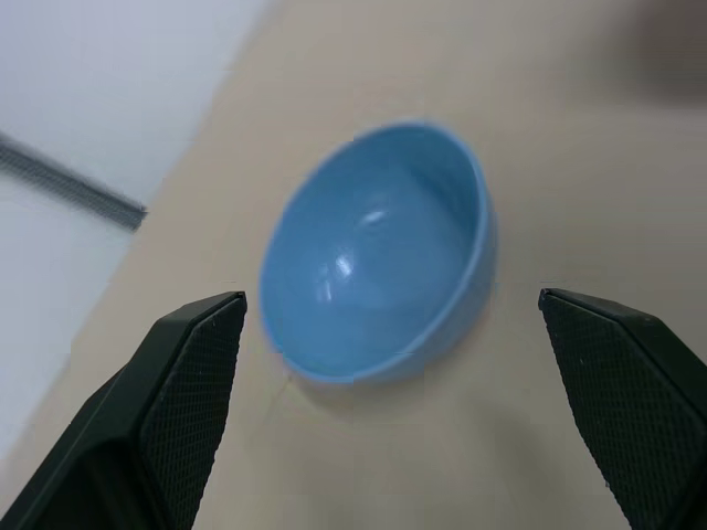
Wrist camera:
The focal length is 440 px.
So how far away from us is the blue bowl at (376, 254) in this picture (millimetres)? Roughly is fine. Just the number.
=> 260
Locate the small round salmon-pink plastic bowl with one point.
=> small round salmon-pink plastic bowl not visible
